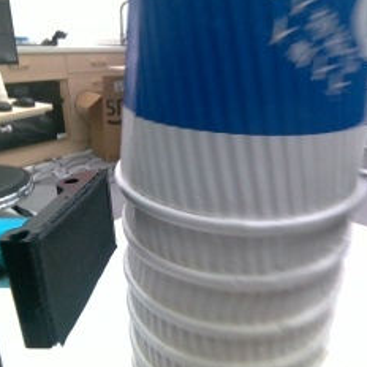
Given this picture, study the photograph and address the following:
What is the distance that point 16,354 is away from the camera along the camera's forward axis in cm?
39.1

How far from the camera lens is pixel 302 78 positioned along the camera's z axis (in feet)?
0.234

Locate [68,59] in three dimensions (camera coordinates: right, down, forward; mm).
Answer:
(-883, -967, 2767)

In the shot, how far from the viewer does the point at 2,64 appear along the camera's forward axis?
1.818 metres

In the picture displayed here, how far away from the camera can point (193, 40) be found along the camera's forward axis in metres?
0.072

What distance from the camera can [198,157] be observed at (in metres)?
0.080

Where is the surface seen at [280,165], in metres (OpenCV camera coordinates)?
(0.022, -0.004, 0.077)

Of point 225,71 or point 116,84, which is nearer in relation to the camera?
point 225,71

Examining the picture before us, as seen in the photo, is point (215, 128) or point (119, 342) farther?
point (119, 342)

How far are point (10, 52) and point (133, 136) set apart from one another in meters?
2.050

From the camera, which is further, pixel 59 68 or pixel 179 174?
pixel 59 68

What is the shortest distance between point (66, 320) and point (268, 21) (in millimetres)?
75

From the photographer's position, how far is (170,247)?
0.300 ft

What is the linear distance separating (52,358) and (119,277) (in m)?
0.140

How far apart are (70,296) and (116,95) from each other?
2.728 metres

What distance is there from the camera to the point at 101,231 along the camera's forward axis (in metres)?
0.092

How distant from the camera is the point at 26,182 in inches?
45.65
